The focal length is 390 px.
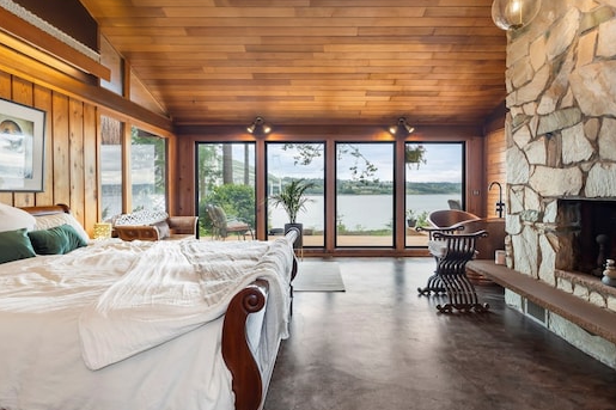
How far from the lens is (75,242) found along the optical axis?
3178 millimetres

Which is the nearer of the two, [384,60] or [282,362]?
[282,362]

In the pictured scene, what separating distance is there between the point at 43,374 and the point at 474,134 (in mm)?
6587

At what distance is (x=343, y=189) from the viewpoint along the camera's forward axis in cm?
679

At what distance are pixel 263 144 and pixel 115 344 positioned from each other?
17.7 feet

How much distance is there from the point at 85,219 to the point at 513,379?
4200mm

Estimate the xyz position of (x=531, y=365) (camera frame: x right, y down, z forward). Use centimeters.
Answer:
(151, 108, 269)

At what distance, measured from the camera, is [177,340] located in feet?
4.99

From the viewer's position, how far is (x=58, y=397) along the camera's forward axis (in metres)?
1.53

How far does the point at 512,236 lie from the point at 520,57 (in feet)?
5.52

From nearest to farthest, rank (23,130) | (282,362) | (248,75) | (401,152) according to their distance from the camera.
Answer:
(282,362) < (23,130) < (248,75) < (401,152)

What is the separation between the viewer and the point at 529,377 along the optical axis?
99.4 inches

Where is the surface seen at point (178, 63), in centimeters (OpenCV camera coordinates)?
(-172, -188, 502)

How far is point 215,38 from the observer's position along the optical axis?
4.54 meters

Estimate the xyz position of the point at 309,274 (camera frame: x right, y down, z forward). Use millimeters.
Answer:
(13, 923, 5238)

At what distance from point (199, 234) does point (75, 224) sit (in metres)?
3.25

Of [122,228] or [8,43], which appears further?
[122,228]

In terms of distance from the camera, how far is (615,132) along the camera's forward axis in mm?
2474

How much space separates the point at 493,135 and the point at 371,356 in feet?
15.7

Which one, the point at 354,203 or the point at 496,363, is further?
the point at 354,203

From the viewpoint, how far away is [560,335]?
316cm

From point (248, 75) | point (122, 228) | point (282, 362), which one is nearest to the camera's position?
point (282, 362)

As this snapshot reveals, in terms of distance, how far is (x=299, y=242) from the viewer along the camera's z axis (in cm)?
636
